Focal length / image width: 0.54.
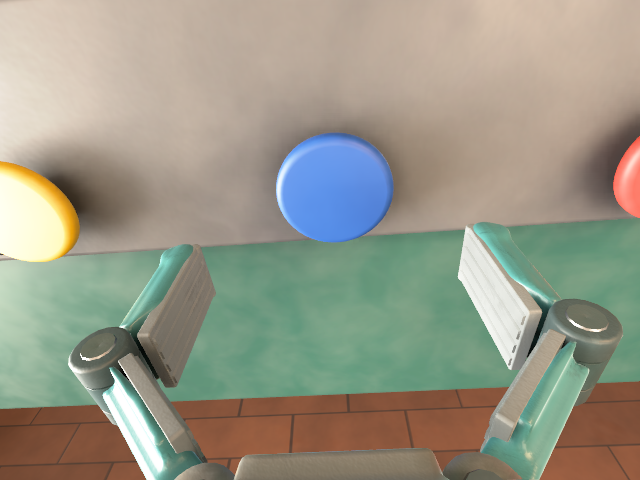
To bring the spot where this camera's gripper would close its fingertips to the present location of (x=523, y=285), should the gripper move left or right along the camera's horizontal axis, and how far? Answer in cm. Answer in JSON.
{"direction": "right", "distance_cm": 5.1}

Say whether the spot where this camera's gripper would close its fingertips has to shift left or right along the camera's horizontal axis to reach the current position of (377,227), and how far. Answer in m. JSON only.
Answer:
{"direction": "right", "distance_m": 0.028}

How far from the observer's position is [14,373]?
29.3 centimetres

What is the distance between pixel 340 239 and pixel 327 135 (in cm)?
5.3

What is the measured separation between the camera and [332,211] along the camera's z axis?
171mm

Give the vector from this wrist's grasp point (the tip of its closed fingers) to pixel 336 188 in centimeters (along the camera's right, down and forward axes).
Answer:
(0.3, -3.1, 2.8)

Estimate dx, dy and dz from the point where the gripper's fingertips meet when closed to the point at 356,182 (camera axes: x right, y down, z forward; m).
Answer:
(0.012, -0.034, 0.026)

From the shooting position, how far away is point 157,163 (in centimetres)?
18.2

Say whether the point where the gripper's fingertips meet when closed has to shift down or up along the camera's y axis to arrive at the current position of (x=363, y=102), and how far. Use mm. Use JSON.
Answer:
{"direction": "up", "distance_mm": 71}

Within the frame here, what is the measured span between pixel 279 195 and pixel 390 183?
52 mm

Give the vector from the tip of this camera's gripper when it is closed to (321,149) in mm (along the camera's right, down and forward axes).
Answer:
(-4, -47, 18)

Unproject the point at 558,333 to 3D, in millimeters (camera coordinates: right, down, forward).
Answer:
(56, 22, 84)

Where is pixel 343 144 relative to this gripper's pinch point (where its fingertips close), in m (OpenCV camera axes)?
(0.005, -0.048, 0.017)

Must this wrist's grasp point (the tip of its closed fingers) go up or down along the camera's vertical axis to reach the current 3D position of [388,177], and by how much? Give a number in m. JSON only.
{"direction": "up", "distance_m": 0.036}

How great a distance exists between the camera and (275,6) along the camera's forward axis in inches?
5.66

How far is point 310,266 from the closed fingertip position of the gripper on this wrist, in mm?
93

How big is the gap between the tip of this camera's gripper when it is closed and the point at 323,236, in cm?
4.4

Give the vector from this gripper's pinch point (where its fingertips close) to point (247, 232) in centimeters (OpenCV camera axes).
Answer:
(-4.7, -1.2, 6.8)

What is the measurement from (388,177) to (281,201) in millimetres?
51

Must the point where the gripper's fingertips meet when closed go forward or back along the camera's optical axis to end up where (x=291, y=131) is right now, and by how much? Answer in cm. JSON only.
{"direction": "forward", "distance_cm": 3.6}
